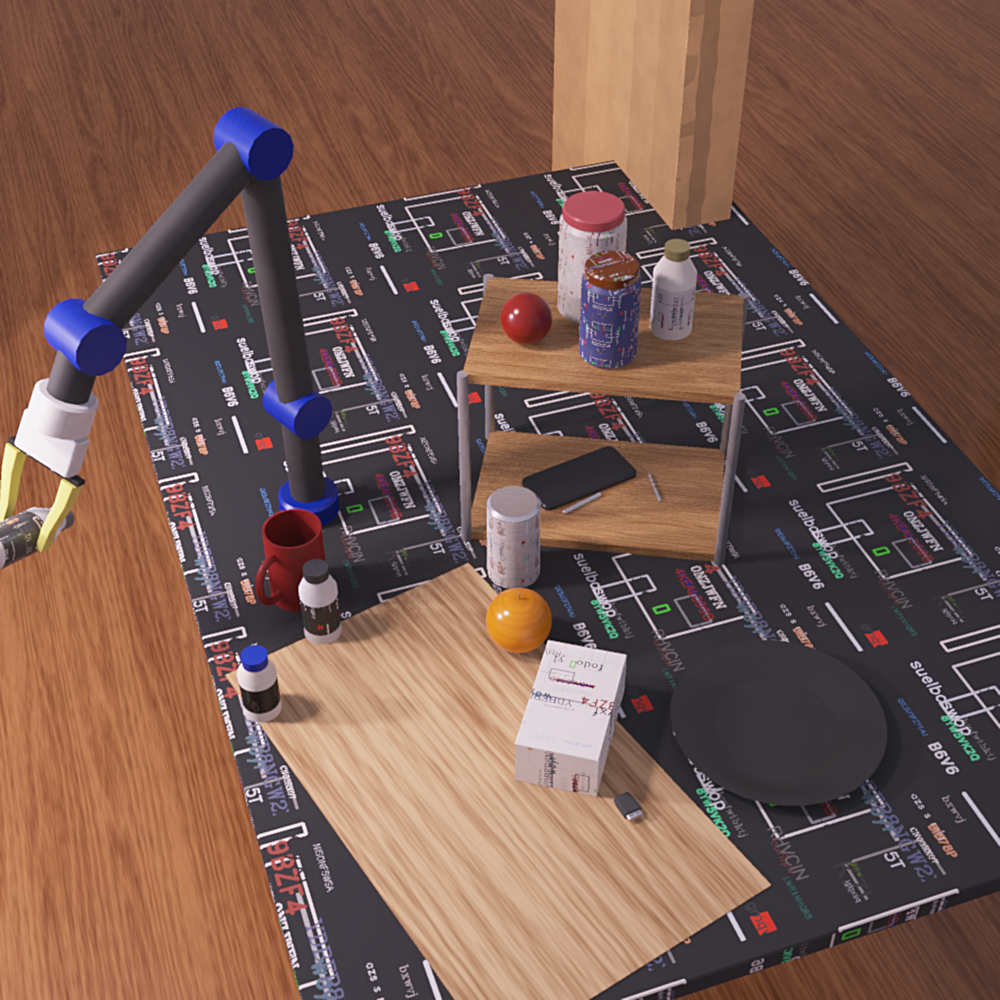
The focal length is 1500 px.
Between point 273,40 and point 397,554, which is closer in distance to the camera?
point 397,554

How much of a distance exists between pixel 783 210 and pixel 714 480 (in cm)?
201.2

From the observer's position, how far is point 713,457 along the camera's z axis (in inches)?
81.17

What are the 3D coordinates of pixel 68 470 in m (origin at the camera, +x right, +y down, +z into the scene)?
(-0.467, -0.032, 1.621)

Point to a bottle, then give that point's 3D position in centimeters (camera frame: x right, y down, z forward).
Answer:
(673, 292), at (20.7, -24.7, 178.7)

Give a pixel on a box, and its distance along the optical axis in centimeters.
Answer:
(570, 718), 164.8 centimeters

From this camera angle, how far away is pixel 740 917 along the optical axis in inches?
60.38

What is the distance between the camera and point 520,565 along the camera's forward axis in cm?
185.9

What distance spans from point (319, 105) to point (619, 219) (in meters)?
2.736

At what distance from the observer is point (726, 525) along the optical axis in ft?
6.152

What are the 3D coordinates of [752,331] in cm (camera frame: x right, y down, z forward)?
(38.9, -25.9, 230.8)

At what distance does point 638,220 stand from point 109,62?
2.561 metres

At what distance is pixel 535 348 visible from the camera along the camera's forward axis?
1.822 metres

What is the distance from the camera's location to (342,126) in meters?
4.207

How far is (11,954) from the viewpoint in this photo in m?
2.253

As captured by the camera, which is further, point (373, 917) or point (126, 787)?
point (126, 787)

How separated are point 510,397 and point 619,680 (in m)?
0.621

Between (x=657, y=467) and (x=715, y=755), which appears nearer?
(x=715, y=755)

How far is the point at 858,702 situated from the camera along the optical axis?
1.731 metres
